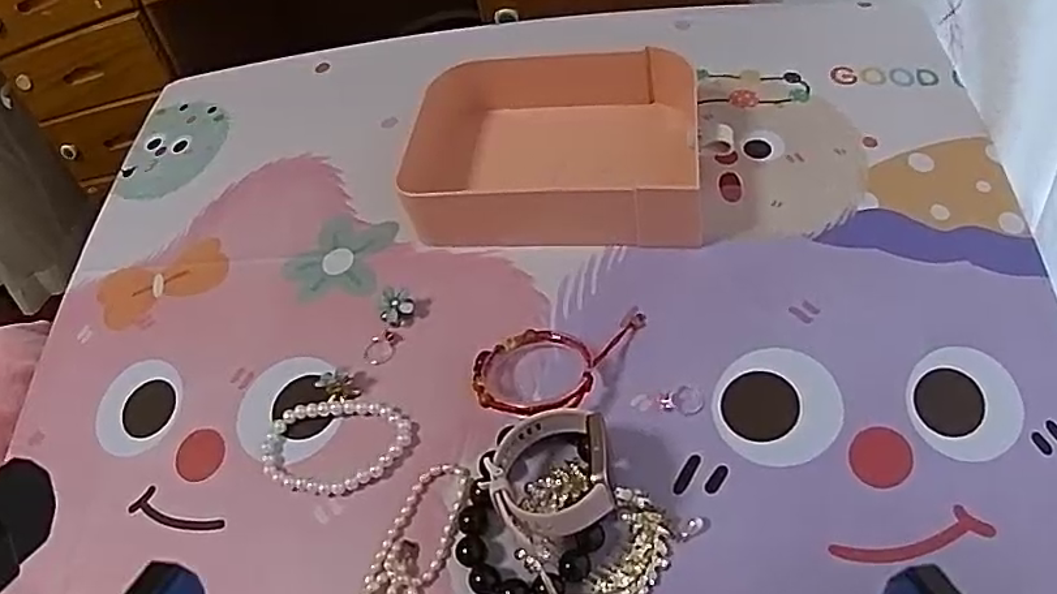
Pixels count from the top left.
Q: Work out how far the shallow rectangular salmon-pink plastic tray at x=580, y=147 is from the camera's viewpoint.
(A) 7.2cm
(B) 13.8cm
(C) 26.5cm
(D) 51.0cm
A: (D)
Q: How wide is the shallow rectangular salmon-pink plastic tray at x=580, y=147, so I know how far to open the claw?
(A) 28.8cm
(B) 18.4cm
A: (B)
